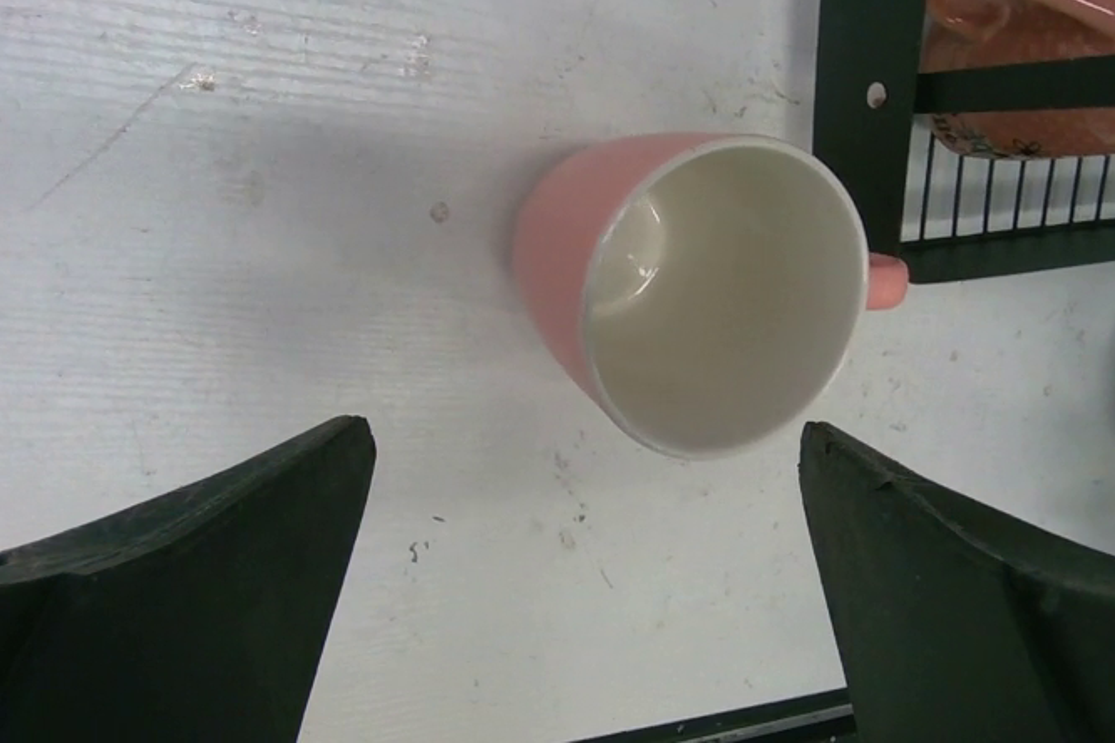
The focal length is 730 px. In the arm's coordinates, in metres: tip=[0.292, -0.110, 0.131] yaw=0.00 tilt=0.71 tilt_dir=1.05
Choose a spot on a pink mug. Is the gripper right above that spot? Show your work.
Pink mug: at (698, 273)
Spot straight below the gripper: (462, 307)
Offset right in the picture ≈ 0.081 m
Offset up in the picture ≈ 0.011 m
Picture right, in the arm's axes = (cos(yaw), sin(yaw)) = (cos(0.00), sin(0.00)) = (1.000, 0.000)
Picture up, in the arm's axes = (-sin(yaw), cos(yaw)) = (0.000, 1.000)
Move = offset right × picture right + offset up × picture up = 0.081 × (1.000, 0.000) + 0.011 × (0.000, 1.000) = (0.081, 0.011) m
New position = tip + move = (0.292, -0.110) + (0.081, 0.011) = (0.373, -0.099) m
Length of the move = √(0.081² + 0.011²) = 0.082 m
Lined up (within 0.02 m)? 0.082 ≥ 0.02, so no
